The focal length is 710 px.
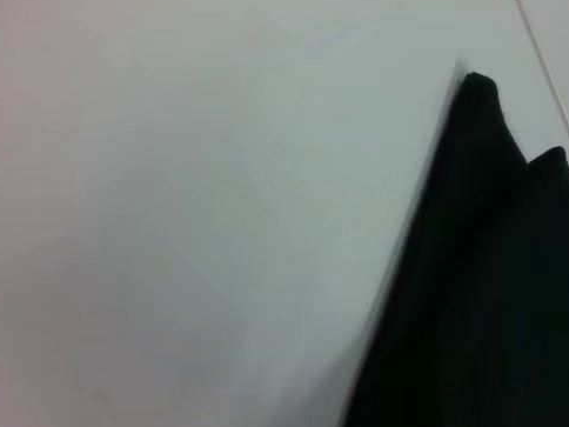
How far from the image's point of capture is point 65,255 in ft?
0.46

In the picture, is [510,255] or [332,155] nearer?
[332,155]

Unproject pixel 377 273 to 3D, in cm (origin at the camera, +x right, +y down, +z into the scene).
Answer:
(2.9, 1.9, 22.0)

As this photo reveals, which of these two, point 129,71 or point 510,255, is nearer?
point 129,71

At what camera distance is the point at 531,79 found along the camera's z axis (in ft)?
1.08

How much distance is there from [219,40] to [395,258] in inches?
3.62

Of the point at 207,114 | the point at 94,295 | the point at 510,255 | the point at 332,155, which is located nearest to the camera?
the point at 94,295

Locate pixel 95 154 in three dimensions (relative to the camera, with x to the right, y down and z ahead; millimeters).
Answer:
(-38, -12, 147)

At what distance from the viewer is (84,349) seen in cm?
14.0

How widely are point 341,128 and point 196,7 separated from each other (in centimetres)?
6.0

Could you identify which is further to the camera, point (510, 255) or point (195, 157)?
point (510, 255)

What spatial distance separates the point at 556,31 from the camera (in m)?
0.36

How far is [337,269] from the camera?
205 mm

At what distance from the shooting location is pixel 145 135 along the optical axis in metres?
0.16

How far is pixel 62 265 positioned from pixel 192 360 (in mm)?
39

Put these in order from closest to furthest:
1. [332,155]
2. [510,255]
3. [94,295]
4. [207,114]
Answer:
[94,295] → [207,114] → [332,155] → [510,255]

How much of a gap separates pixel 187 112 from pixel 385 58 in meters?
0.09

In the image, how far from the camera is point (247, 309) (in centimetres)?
17.5

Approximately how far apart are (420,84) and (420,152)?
0.082 ft

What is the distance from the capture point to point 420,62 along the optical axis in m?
0.25

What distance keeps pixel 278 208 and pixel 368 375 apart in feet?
0.19

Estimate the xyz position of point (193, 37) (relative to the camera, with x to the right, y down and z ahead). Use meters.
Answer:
(-0.021, -0.042, 0.170)

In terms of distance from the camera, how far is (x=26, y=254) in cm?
13.3
